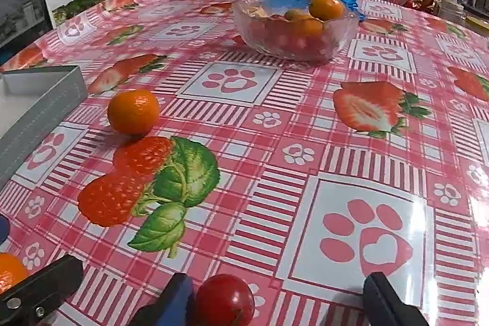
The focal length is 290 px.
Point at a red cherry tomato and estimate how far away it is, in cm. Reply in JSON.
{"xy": [225, 305], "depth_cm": 10.2}
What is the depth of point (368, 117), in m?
0.202
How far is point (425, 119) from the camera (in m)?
0.207
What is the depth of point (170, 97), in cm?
22.0
